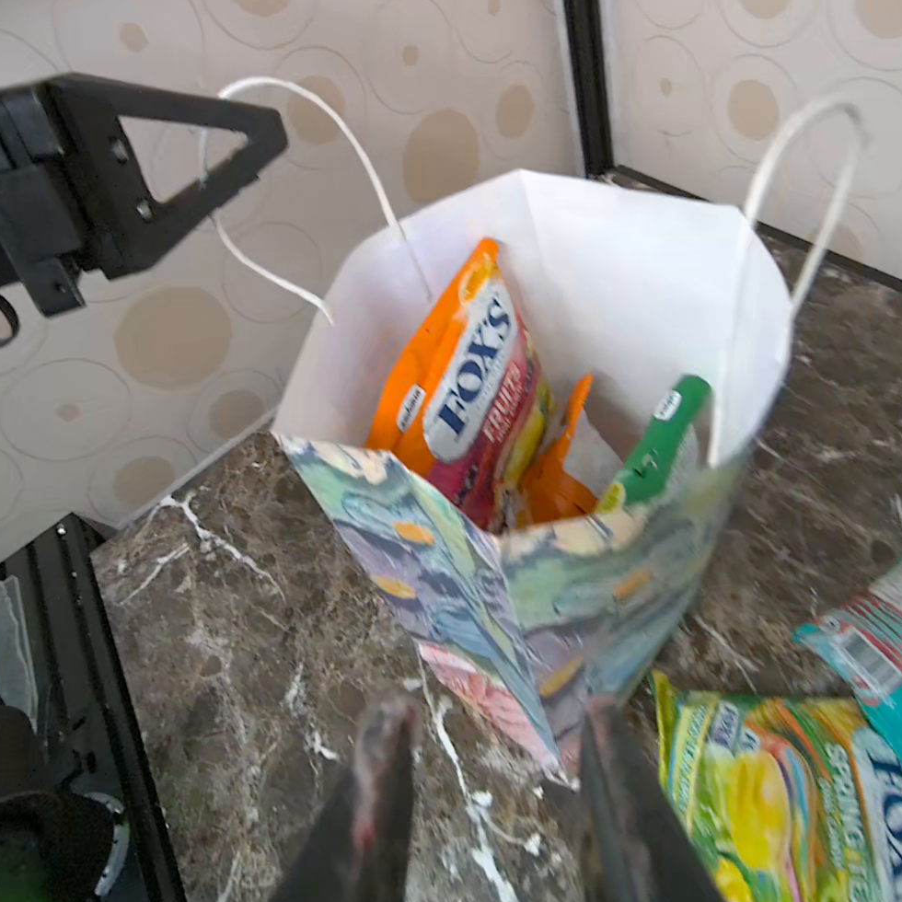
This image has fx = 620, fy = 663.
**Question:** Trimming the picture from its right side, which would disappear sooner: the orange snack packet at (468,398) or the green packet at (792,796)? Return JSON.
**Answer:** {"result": "the green packet"}

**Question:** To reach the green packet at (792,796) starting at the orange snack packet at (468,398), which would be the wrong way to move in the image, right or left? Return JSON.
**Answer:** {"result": "left"}

